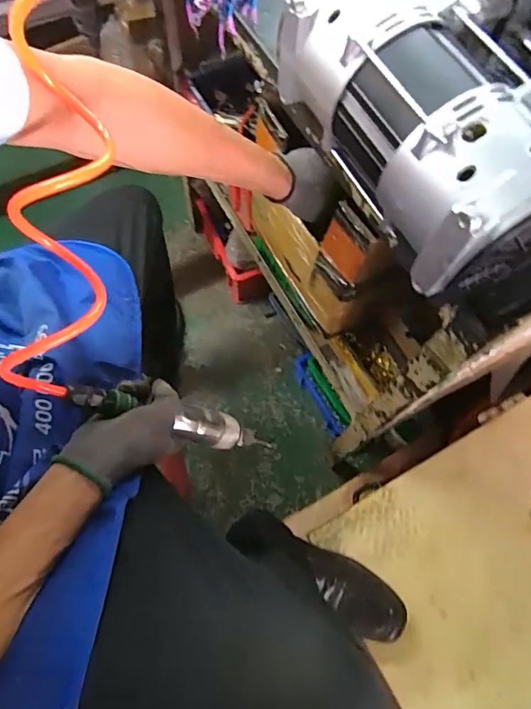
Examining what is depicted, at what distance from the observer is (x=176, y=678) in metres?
0.312

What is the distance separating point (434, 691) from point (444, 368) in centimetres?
48.8

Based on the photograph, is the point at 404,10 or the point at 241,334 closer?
the point at 404,10

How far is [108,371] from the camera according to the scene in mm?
520

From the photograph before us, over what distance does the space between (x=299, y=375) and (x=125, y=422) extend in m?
0.744

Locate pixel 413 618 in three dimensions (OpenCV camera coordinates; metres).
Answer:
(0.210, 0.378, 0.690)

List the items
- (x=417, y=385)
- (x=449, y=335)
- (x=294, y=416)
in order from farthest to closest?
1. (x=294, y=416)
2. (x=417, y=385)
3. (x=449, y=335)

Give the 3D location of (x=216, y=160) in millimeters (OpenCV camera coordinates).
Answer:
(-50, -194, 451)

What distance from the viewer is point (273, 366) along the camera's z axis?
1.191 metres

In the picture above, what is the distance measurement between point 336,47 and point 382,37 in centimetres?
3.8

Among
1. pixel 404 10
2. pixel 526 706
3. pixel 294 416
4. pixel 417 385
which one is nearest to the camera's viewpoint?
pixel 404 10

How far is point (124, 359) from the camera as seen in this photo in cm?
54.4

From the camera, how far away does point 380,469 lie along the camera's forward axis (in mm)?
1011

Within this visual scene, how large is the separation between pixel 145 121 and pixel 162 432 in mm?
283

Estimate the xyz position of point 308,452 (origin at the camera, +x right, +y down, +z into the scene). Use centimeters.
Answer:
(9.9, 23.2, 111.1)

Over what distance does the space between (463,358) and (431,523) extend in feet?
1.232

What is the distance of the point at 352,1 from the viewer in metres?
0.373

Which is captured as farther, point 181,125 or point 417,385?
point 417,385

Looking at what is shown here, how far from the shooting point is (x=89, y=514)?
0.388m

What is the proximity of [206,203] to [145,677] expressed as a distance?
1.050m

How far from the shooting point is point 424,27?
0.365 m

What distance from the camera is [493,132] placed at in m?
0.329

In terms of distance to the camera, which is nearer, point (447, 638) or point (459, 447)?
point (447, 638)
